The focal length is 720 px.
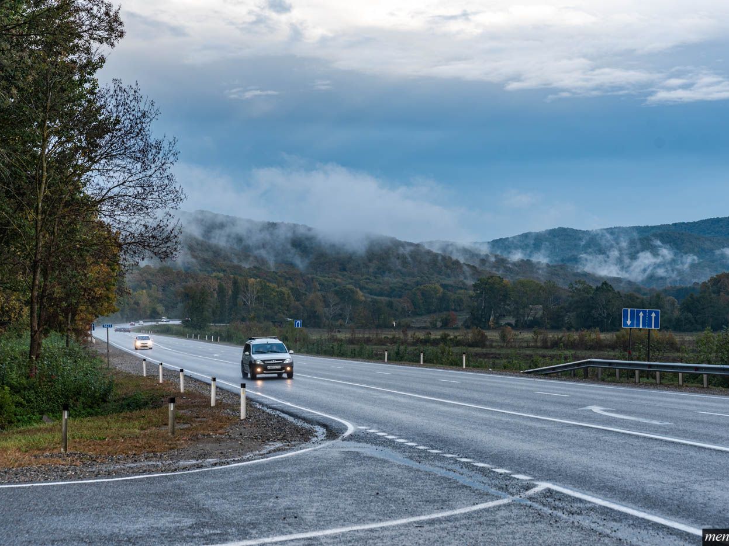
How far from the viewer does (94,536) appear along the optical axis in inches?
255

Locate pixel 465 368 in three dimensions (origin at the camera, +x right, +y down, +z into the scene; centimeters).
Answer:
(551, 522, 3907)

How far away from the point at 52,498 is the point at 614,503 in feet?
20.5

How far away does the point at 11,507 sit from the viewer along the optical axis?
7767 mm

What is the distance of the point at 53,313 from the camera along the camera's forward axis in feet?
137

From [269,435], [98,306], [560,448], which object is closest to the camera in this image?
[560,448]

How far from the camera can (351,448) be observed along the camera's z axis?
11896 millimetres

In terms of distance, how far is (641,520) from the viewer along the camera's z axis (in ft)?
22.3

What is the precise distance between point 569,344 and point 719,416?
64.6m

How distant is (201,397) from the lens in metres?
22.5

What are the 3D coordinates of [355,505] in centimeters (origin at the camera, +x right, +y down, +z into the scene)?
(-9, 247, 761)

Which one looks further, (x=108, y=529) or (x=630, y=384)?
(x=630, y=384)

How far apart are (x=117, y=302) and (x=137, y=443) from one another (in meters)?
39.3

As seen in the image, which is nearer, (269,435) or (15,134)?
(269,435)

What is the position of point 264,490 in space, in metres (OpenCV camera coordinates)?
(-1.17, 2.56, 8.47)

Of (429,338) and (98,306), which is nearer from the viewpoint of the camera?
(98,306)

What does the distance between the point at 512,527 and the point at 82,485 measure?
218 inches

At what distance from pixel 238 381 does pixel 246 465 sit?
783 inches

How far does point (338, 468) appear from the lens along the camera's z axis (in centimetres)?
998

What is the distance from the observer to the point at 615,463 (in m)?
9.87

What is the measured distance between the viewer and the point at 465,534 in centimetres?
636

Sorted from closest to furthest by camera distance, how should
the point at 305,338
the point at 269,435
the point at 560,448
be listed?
the point at 560,448
the point at 269,435
the point at 305,338

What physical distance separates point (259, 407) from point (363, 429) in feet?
20.1
